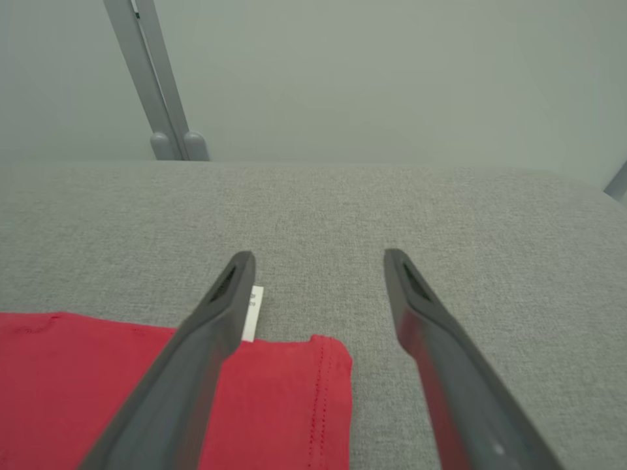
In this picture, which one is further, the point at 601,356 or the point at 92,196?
the point at 92,196

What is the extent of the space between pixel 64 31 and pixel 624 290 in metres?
0.772

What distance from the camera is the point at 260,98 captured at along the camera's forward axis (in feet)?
1.896

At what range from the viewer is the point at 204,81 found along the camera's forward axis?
55.6 centimetres

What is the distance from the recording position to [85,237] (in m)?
0.239

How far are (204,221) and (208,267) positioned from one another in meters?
0.052

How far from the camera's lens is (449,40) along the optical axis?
509 millimetres

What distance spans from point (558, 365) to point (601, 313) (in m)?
0.060

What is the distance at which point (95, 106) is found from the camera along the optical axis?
58.3 cm

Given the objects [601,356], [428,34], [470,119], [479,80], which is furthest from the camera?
[470,119]

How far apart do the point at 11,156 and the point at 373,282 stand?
828 mm

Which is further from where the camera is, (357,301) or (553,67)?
(553,67)

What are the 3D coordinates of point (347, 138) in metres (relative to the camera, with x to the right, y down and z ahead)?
(0.066, -0.190, 0.636)

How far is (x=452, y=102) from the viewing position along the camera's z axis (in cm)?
58.2

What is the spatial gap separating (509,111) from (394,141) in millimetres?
212

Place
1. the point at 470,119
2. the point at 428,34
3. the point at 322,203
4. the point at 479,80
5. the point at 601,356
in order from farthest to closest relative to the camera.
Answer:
the point at 470,119 → the point at 479,80 → the point at 428,34 → the point at 322,203 → the point at 601,356

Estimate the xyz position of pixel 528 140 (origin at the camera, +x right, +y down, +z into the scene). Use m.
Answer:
(0.426, -0.187, 0.636)

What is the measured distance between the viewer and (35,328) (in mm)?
174

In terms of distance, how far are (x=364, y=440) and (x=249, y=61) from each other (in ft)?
1.840

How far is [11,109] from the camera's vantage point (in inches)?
22.72

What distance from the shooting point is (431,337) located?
3.01 inches

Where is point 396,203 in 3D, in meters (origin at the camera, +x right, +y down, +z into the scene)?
(0.072, -0.028, 0.282)
